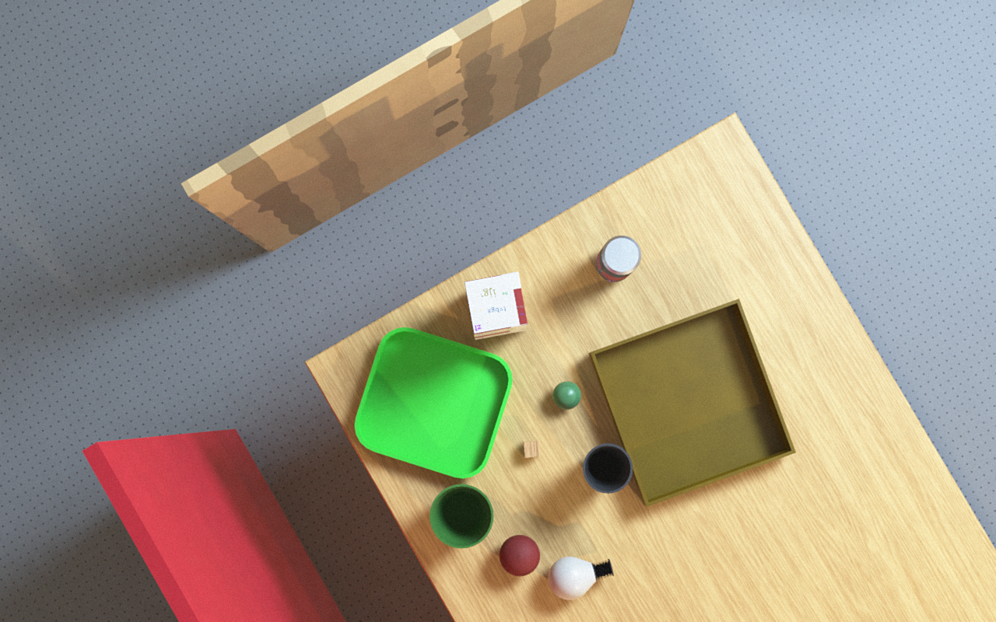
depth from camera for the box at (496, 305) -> Its depth is about 2.12 metres.
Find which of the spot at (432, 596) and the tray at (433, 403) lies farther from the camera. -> Probably the spot at (432, 596).
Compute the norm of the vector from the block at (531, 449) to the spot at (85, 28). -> Around 1.29 metres, point to point.
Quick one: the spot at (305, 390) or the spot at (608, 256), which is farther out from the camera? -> It's the spot at (305, 390).
